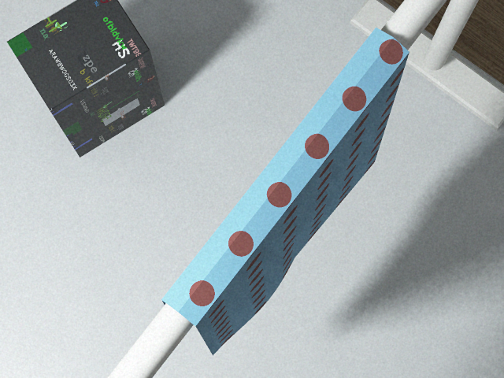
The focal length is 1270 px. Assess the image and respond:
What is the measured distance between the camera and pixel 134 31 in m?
0.951

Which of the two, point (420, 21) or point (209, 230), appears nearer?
point (420, 21)

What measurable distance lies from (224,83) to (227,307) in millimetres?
410

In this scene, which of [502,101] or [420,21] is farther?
[502,101]

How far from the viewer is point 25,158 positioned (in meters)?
1.105

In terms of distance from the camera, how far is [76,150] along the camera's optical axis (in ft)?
3.542

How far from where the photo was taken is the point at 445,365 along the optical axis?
1073 mm

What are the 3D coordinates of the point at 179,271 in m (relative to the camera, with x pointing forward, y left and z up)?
(1.088, 0.062, -0.070)

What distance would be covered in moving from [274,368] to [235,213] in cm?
42.8

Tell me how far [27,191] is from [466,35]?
0.952 m

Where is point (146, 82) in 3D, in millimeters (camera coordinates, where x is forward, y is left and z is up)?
(1019, 84, 86)

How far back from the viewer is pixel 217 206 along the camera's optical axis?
1.098 meters

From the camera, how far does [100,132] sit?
107.2 centimetres

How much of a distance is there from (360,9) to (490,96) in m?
0.137

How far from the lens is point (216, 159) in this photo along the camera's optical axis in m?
1.106

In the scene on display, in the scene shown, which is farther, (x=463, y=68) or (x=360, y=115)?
(x=463, y=68)

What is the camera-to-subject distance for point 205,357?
1074 millimetres
